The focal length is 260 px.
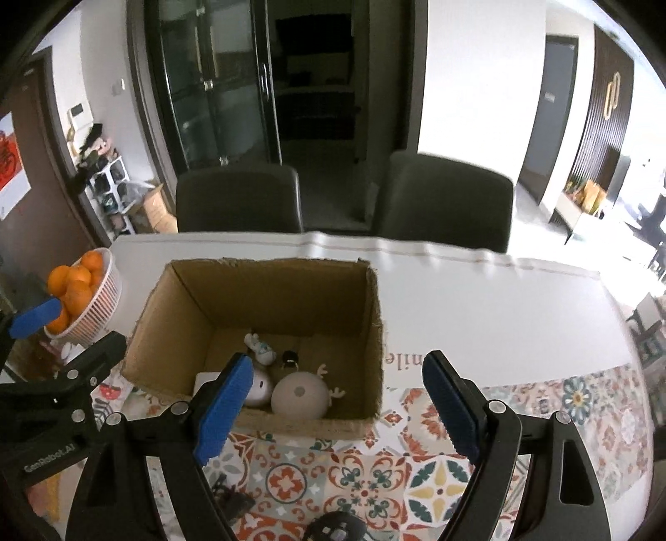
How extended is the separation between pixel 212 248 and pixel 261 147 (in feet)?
3.435

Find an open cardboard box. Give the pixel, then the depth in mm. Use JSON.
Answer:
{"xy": [267, 300], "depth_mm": 298}

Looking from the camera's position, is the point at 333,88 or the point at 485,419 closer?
the point at 485,419

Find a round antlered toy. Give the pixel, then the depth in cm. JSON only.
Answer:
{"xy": [299, 393], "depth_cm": 26.3}

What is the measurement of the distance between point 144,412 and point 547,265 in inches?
33.51

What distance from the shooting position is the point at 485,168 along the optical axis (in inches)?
21.55

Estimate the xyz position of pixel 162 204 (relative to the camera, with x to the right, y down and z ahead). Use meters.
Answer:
(-1.206, -0.573, 1.417)

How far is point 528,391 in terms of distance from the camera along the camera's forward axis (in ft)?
0.938

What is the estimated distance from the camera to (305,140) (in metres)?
2.789

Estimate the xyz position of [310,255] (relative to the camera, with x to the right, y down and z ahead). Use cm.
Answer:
(-5.0, -5.9, 47.9)

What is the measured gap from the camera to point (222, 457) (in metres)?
0.250

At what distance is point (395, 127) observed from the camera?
3.910ft

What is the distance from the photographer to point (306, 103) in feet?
7.952

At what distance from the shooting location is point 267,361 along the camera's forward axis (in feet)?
1.037

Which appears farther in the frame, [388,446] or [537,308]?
[537,308]

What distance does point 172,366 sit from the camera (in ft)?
0.829

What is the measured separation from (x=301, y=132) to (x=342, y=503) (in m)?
3.298

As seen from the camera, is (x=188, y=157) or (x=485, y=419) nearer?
(x=485, y=419)

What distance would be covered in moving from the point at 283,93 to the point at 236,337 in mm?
3098
